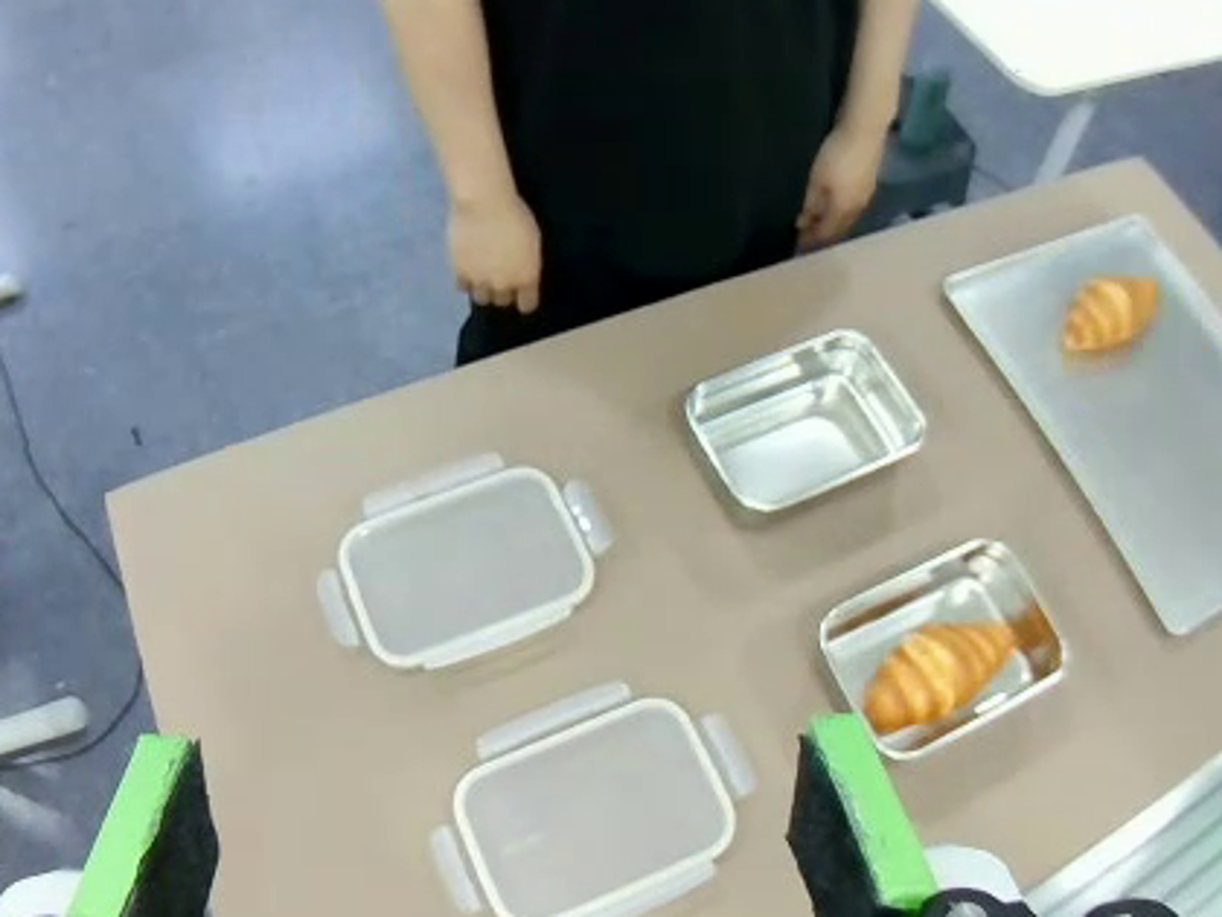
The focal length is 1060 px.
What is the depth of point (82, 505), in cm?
188.0
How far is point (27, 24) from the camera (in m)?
2.67
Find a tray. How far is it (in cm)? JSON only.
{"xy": [1205, 481], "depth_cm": 85.4}
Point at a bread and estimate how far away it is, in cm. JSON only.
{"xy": [941, 671], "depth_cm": 73.1}
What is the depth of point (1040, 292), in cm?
96.6
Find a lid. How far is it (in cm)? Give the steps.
Location: (603, 810)
Edges: (476, 866), (715, 767)
Span in the image = √((715 - 476)² + (866 - 767)²) = 259 px
True span ≈ 19.0 cm
Distance = focal length · true span / span in the image = 1060 · 19.0 / 259 = 77.8 cm
